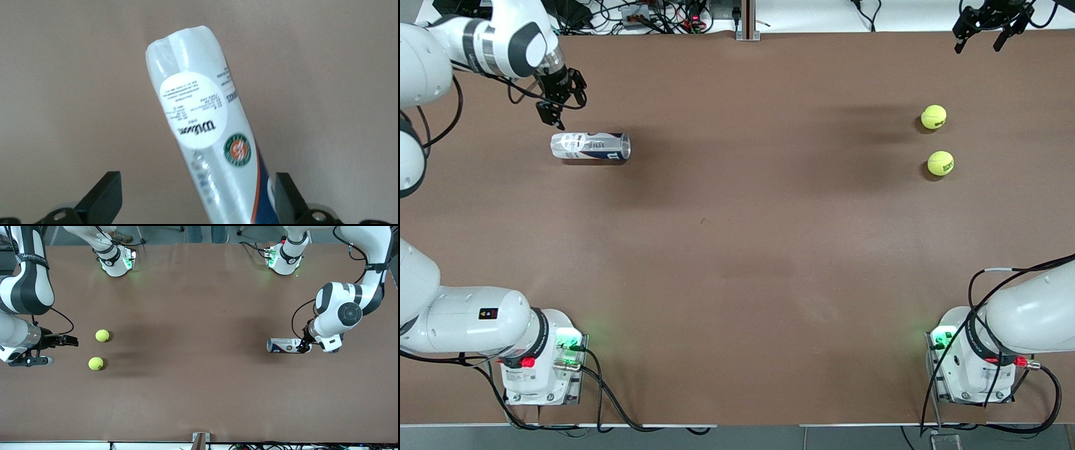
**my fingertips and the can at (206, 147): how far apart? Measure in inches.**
2.6in.

